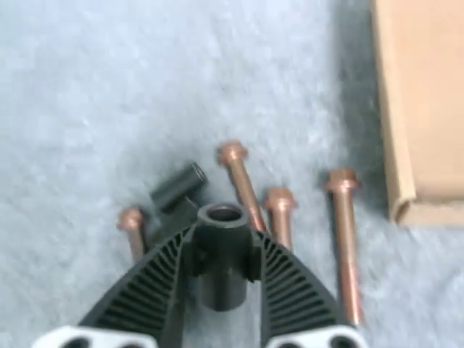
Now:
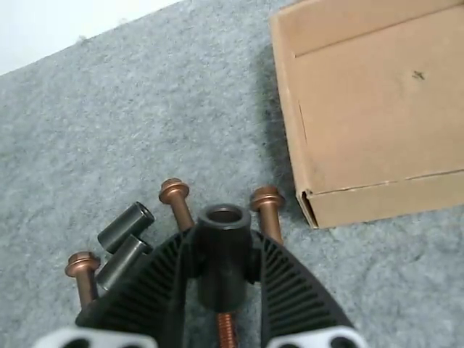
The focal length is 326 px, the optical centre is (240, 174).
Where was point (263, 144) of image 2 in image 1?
[337, 111]
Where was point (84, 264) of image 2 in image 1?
[135, 222]
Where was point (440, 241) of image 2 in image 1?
out of view
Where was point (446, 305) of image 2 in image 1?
out of view
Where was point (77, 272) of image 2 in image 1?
[128, 228]
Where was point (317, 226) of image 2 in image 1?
[396, 224]
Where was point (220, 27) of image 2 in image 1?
out of view
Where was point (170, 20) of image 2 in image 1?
out of view
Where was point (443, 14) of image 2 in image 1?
out of view
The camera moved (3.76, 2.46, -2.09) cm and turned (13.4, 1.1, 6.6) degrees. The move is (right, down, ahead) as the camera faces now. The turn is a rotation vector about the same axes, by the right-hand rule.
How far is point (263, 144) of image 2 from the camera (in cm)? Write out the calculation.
Same point in image 1: (337, 111)
Lens distortion: small
Corrected for the turn = (337, 111) rotated by (-13.4, -1.1, -6.6) degrees = (325, 178)
Shift in x = 325 - 263 = 62 px
Pixels from centre = 325 - 240 = 85 px
Depth = (focal length * move right - pixels from centre * move ahead) / shift = (326 * 3.76 - 85 * (-2.09)) / 62 = (1225.76 - (-177.65)) / 62 = 1403.41 / 62 = 22.6 cm
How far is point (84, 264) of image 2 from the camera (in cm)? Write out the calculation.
Same point in image 1: (135, 222)
Lens distortion: small
Corrected for the turn = (135, 222) rotated by (-13.4, -1.1, -6.6) degrees = (132, 318)
Shift in y = 318 - 264 = 54 px
Pixels from centre = 318 - 174 = 144 px
Depth = (focal length * move down - pixels from centre * move ahead) / shift = (326 * 2.46 - 144 * (-2.09)) / 54 = (801.96 - (-300.96)) / 54 = 1102.92 / 54 = 20.4 cm
